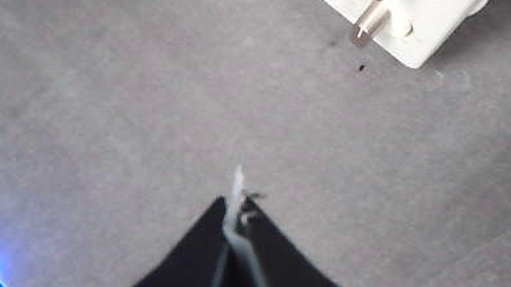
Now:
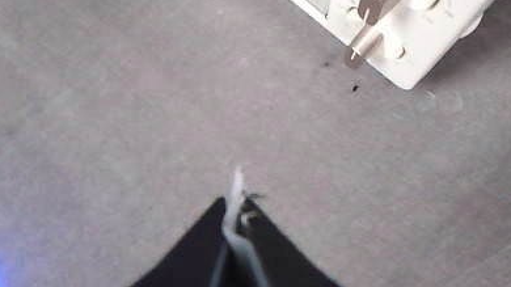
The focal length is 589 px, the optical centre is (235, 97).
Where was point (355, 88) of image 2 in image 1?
[362, 67]
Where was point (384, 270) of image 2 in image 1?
[390, 250]
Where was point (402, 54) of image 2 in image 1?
[410, 31]
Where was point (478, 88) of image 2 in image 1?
[487, 67]
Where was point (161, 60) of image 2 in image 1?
[165, 40]
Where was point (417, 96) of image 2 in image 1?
[425, 75]
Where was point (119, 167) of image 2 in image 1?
[124, 147]
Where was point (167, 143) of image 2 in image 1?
[171, 123]
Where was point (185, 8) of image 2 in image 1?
out of view
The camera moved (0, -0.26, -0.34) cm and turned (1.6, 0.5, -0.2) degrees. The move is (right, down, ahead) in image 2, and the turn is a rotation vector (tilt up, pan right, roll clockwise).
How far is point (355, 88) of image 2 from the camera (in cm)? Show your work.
Match in image 1: (362, 67)
Lens distortion: small
Without the rotation = (362, 67) rotated by (-1.6, -0.5, 0.2) degrees = (357, 84)
Disparity in y = 84 - 88 = -4 px, too small to triangulate
Depth by eye ≈ 38.8 cm
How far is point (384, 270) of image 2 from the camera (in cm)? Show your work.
Match in image 1: (390, 250)
Lens distortion: small
Without the rotation = (390, 250) rotated by (-1.6, -0.5, 0.2) degrees = (385, 268)
Disparity in y = 268 - 270 = -2 px, too small to triangulate
Depth by eye ≈ 36.3 cm
